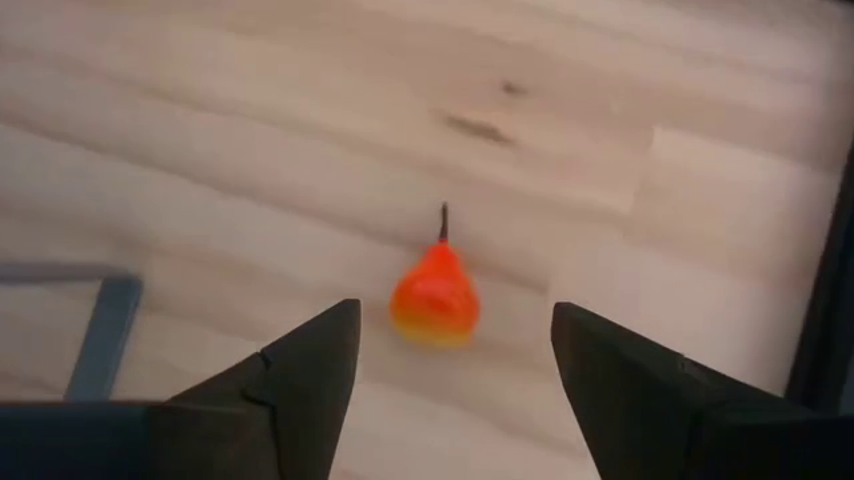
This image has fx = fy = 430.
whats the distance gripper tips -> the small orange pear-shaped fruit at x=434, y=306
1.1 in.
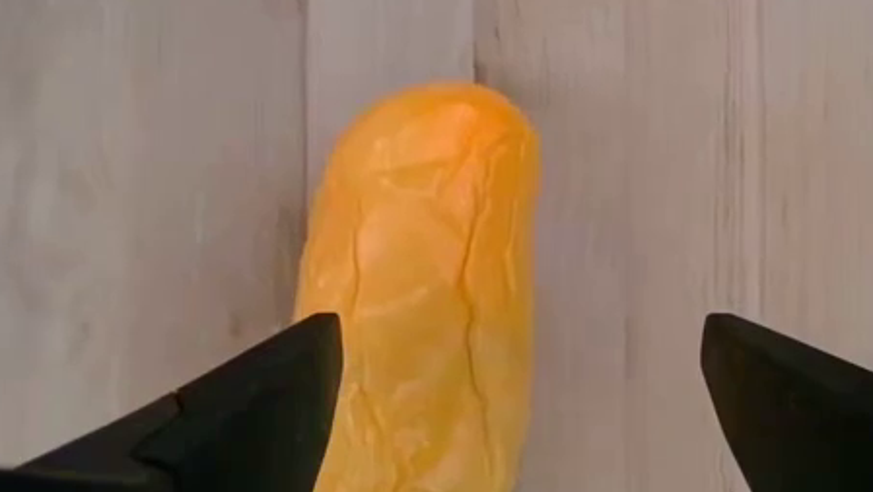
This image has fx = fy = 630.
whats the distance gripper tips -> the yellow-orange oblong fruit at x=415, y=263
1.3 in.
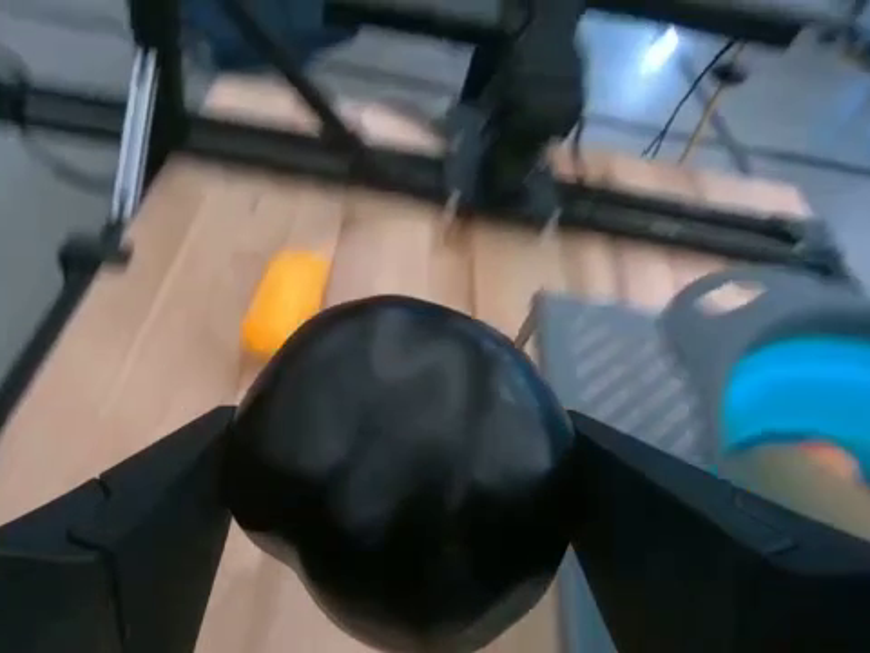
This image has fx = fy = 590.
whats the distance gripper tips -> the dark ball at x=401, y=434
1.2 in.
